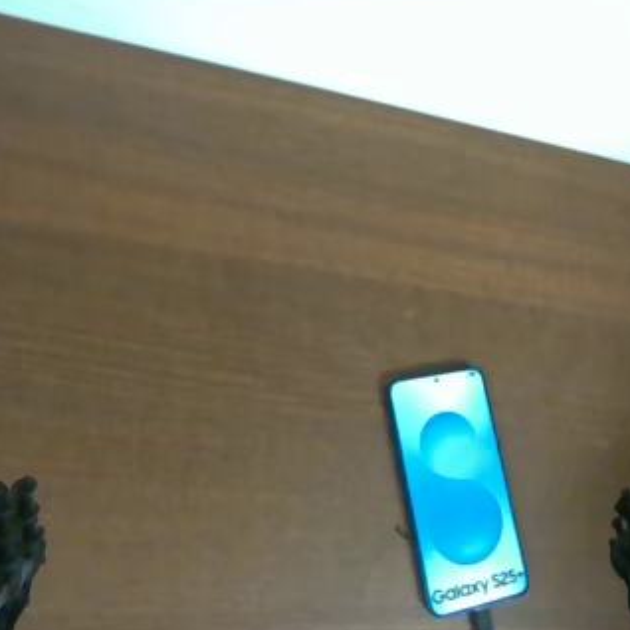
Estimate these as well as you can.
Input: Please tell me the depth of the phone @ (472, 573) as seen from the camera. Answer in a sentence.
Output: The phone @ (472, 573) is at a depth of 43cm.
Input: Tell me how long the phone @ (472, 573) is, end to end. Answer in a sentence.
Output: In the real world, the longest dimension of the phone @ (472, 573) is about 16cm.
